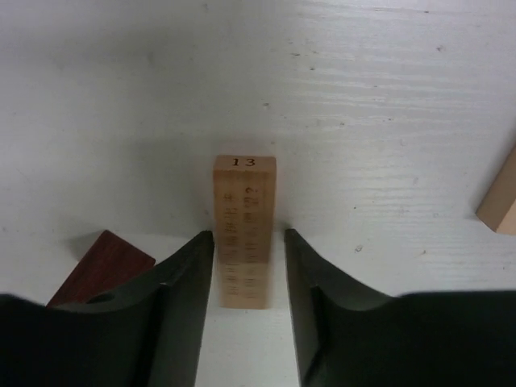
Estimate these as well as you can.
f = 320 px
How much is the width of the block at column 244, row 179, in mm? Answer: about 23mm
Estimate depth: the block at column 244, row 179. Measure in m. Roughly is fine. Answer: about 0.12m
